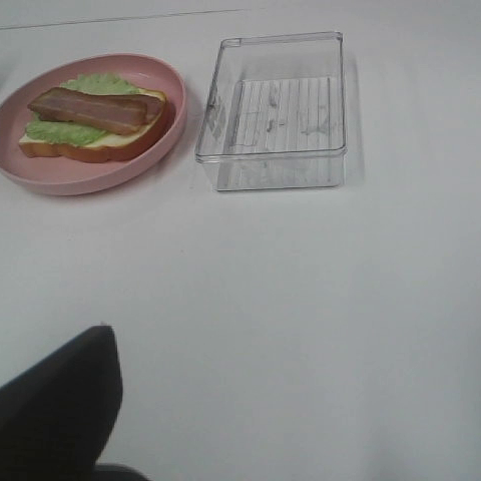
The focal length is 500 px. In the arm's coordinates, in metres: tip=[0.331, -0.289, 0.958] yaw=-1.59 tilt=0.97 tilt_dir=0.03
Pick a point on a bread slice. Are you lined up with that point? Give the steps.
Bread slice: at (111, 147)
Going straight down, the gripper lands: below the picture
Gap right in the picture ≈ -0.192 m
Gap up in the picture ≈ 0.294 m
Picture right, in the arm's axes = (cos(yaw), sin(yaw)) = (cos(-1.59), sin(-1.59)) = (-0.019, -1.000)
Picture up, in the arm's axes = (-sin(yaw), cos(yaw)) = (1.000, -0.019)
Move = gap right · picture right + gap up · picture up = -0.192 · (-0.019, -1.000) + 0.294 · (1.000, -0.019) = (0.298, 0.186) m
Target = tip + move = (0.331, -0.289) + (0.298, 0.186) = (0.629, -0.103) m
Distance to move = √(0.298² + 0.186²) = 0.351 m
Lined up (within 0.02 m)? 0.351 ≥ 0.02, so no
